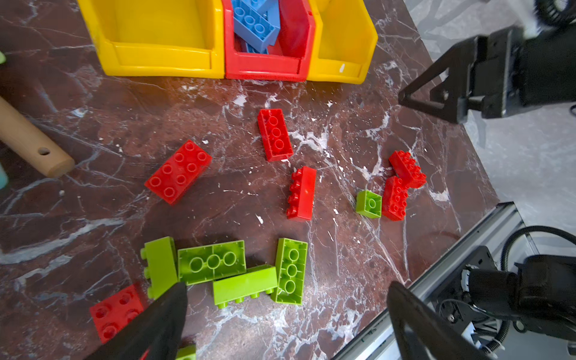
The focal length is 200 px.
[request] Sweeping a vertical line from the image's left edge toward its right, would it reach the long red lego at (172, 179) before the small green brick at (369, 200)?
[reply] Yes.
[request] Between the long red lego at (172, 179) and the small green brick at (369, 200), which has the larger pixel column number, counting from the image's left edge: the long red lego at (172, 179) or the small green brick at (369, 200)?
[reply] The small green brick.
